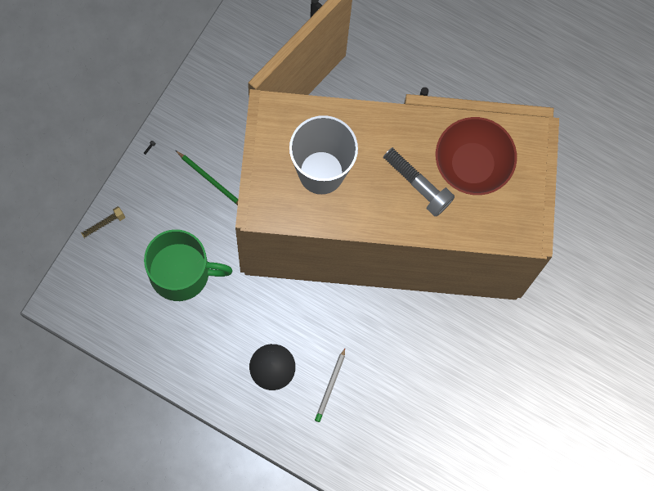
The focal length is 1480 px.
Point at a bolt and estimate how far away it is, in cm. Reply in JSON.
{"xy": [105, 222], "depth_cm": 219.3}
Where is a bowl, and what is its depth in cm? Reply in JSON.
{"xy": [476, 155], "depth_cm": 197.2}
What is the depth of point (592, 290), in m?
2.20
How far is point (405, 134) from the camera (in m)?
1.98
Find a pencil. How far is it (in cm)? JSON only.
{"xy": [330, 386], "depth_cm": 214.9}
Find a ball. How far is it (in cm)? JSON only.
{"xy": [272, 367], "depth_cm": 209.4}
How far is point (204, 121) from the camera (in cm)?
224.9
